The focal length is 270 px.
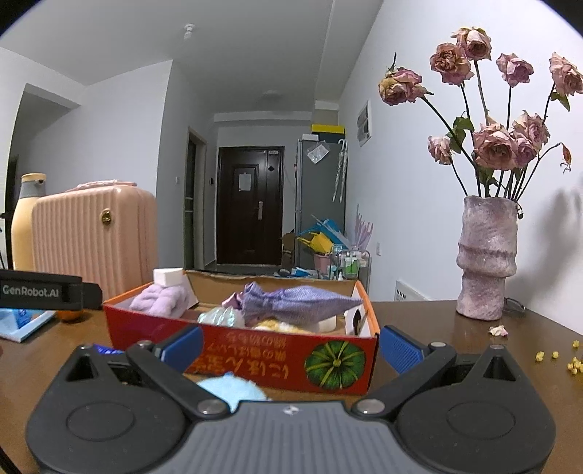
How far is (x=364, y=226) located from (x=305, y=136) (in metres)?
1.355

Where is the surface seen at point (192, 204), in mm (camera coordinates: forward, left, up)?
(3742, 1458, 858)

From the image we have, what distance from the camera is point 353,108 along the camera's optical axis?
239.4cm

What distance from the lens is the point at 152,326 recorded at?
0.264 metres

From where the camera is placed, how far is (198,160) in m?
3.728

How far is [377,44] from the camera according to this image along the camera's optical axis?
57.11 inches

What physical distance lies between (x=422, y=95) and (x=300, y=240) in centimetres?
244.5

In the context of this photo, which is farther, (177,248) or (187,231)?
(187,231)

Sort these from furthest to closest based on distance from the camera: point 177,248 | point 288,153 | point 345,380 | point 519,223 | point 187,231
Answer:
point 288,153, point 187,231, point 177,248, point 519,223, point 345,380

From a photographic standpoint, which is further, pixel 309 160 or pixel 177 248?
pixel 177 248

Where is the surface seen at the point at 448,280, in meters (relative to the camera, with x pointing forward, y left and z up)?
(0.913, -0.596, -0.067)

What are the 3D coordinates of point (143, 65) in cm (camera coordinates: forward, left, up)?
(210.2, 167.5, 222.6)

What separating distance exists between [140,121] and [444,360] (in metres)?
3.113

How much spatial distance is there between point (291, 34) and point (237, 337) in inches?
108.00

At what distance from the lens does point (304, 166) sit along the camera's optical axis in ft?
9.277

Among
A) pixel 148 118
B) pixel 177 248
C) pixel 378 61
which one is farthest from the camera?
pixel 177 248

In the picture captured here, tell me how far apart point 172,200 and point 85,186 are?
2600mm

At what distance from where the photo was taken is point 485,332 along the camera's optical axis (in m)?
0.373

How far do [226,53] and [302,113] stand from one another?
204.3 cm

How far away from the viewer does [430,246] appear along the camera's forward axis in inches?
42.15

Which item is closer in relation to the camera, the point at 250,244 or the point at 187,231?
the point at 187,231

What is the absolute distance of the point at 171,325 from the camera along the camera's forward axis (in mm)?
259

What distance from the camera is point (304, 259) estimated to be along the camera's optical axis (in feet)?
9.670
